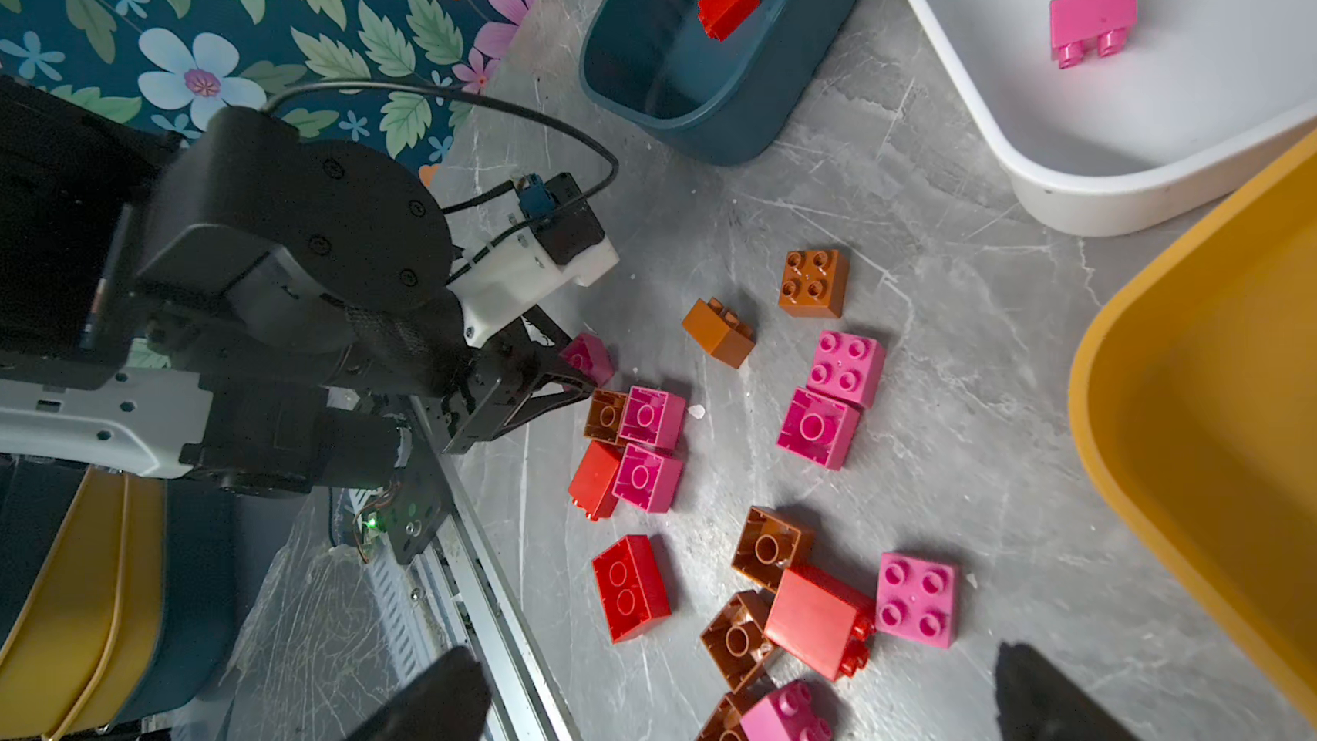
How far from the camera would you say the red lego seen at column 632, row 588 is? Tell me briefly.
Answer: Around 304 mm.
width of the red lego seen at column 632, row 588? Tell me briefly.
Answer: Roughly 39 mm.
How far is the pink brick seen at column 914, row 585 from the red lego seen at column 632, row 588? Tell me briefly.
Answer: I get 159 mm.
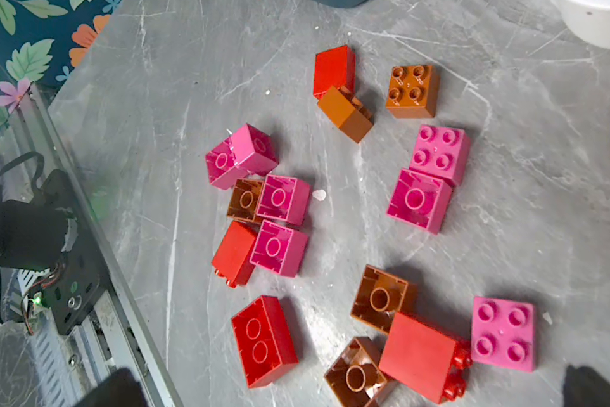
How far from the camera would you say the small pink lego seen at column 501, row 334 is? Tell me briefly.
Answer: Around 230 mm.
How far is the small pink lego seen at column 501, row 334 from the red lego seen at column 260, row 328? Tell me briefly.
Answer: I get 162 mm.
